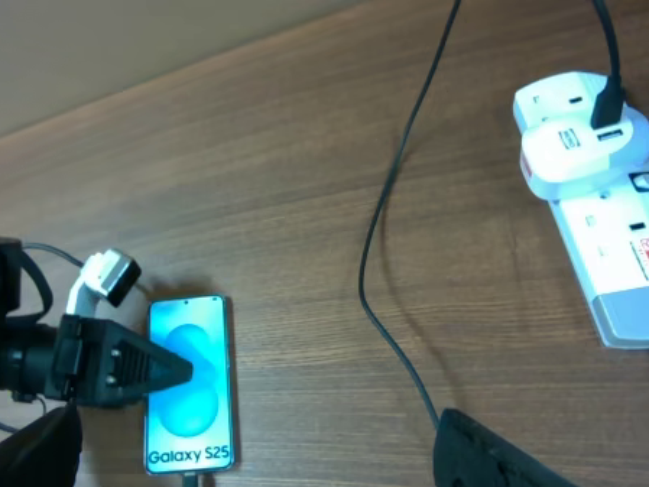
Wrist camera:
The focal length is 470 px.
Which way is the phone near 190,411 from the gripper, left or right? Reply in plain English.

The phone near 190,411 lies to the gripper's left.

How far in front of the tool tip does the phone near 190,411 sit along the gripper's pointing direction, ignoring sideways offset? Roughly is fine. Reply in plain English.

Looking down the gripper's axis, the fingertips are behind the phone near 190,411 by 22 cm.

